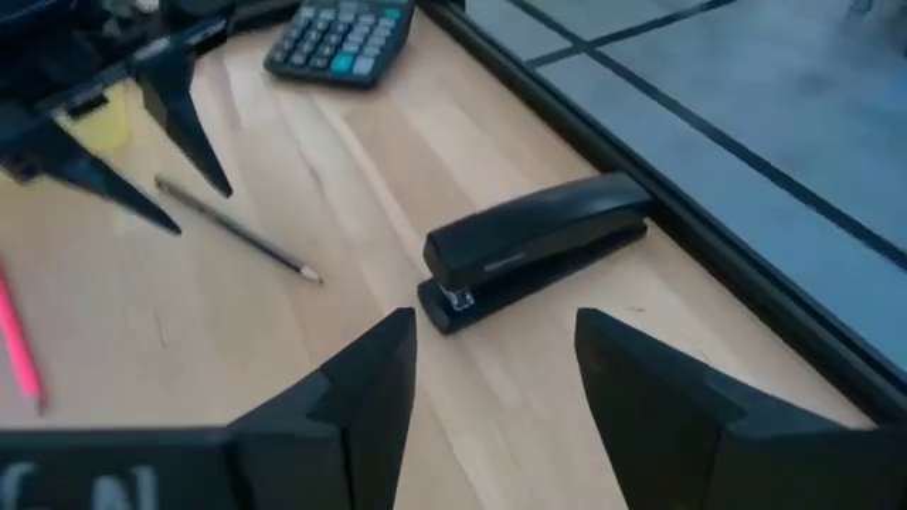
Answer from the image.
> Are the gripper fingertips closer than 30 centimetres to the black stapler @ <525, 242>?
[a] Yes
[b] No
a
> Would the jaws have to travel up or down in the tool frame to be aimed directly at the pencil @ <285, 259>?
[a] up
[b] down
b
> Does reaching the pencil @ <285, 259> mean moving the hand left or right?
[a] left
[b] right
a
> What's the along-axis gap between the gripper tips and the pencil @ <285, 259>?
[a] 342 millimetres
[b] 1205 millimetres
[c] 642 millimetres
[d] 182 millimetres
d
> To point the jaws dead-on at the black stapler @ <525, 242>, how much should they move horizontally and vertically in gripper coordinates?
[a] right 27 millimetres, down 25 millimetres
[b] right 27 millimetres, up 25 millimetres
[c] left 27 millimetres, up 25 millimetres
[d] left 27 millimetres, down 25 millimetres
a
